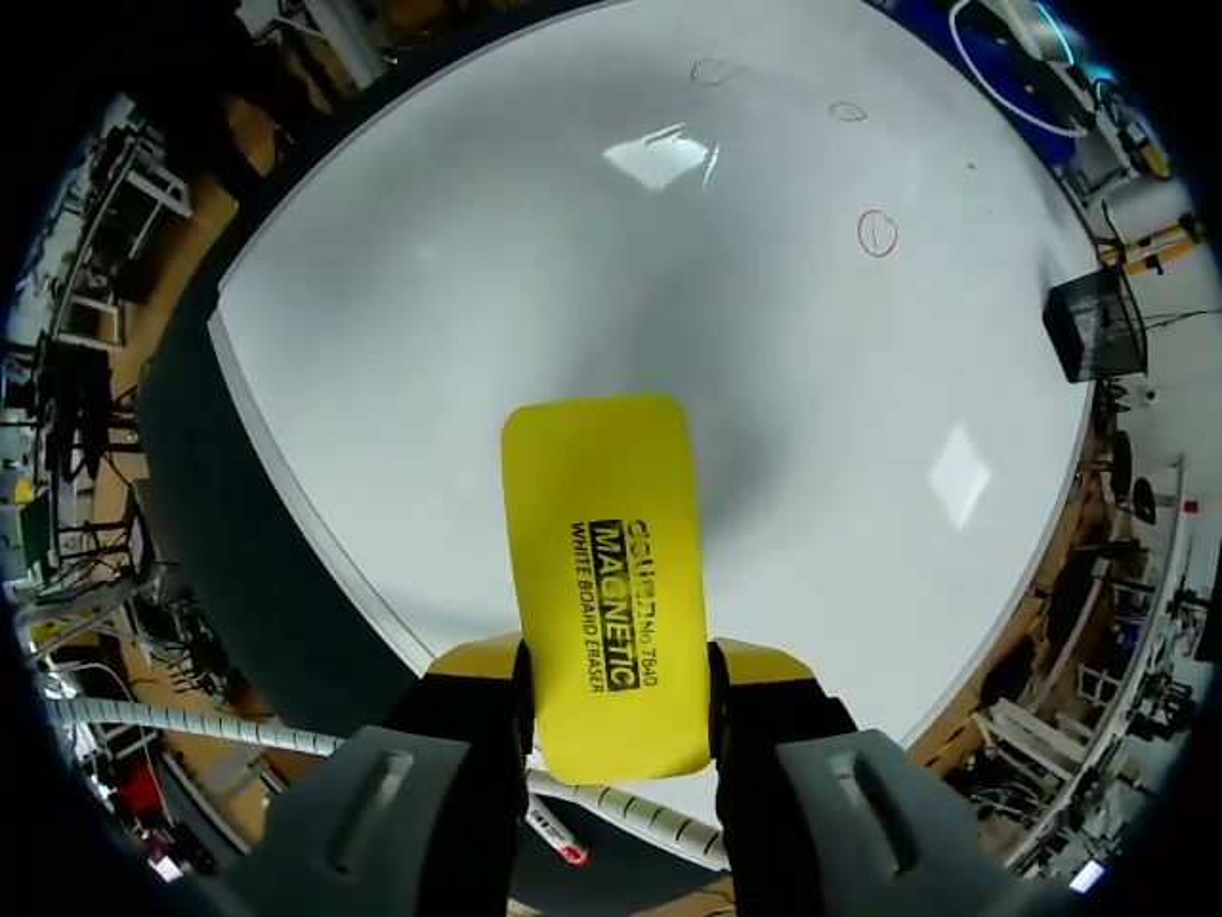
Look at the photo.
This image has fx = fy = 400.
Operator: Hey, how wide's the yellow eraser at (x=600, y=469) in mm?
Robot: Approximately 45mm
Operator: How far off is the yellow eraser at (x=600, y=469) from whoever took this picture in mm?
Robot: Approximately 97mm
